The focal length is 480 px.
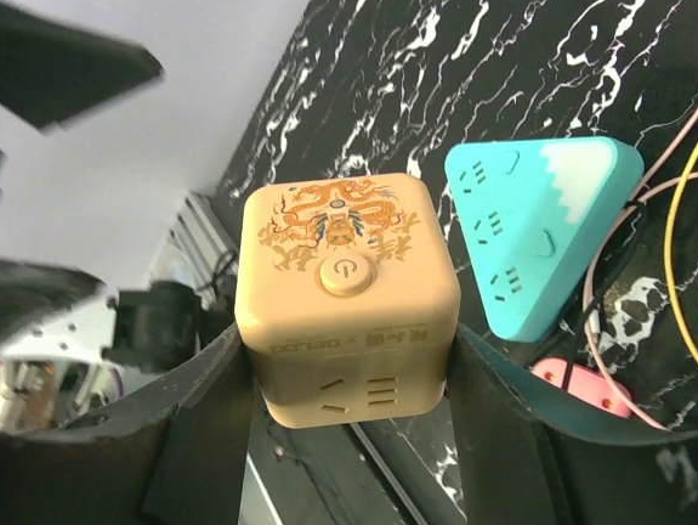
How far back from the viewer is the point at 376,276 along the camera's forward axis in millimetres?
117

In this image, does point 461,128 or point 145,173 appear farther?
point 145,173

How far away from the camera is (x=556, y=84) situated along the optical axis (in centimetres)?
34.4

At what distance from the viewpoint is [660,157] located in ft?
0.932

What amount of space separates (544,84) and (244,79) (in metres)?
0.468

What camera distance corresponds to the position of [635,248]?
0.930 feet

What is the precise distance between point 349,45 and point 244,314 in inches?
19.41

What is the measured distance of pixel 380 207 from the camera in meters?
0.135

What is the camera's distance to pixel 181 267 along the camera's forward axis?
2.337 ft

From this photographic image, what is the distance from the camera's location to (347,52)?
534 millimetres

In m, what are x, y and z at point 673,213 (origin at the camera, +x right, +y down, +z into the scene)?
(0.179, -0.027, 0.256)

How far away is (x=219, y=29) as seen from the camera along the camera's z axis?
25.07 inches

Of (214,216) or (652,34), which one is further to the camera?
(214,216)

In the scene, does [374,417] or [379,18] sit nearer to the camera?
[374,417]

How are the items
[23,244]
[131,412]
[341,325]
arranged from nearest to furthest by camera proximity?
[131,412] → [341,325] → [23,244]

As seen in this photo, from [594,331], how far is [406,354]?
21.3 centimetres

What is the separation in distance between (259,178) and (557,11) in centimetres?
38.4

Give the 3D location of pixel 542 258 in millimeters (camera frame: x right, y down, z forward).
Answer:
(117, -3, 285)

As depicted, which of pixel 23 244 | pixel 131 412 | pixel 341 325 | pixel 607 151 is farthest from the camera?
pixel 23 244

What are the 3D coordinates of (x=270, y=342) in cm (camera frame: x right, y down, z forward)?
(-1.9, 1.9, 11.4)

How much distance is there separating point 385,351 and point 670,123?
0.888 ft

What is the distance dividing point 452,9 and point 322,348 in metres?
0.418

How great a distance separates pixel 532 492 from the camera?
0.222 feet
